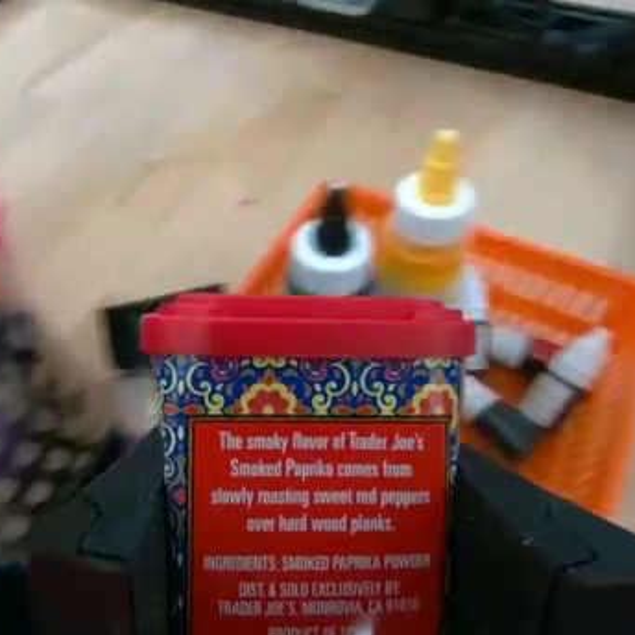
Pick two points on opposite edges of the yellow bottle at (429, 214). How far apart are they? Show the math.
Physical span ≈ 2.7 cm
Edges: (396, 207), (470, 223)
Apparent span = √((470 - 396)² + (223 - 207)²) = 76 px
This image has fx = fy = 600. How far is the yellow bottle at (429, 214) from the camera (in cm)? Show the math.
Distance from the camera = focal length · physical span / apparent span = 600 · 2.7 / 76 = 21.3 cm
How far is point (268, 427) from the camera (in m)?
0.07
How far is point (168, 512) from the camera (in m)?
0.07
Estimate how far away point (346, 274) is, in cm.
20.3
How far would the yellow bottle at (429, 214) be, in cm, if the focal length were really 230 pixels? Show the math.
Distance from the camera = focal length · physical span / apparent span = 230 · 2.7 / 76 = 8.2 cm
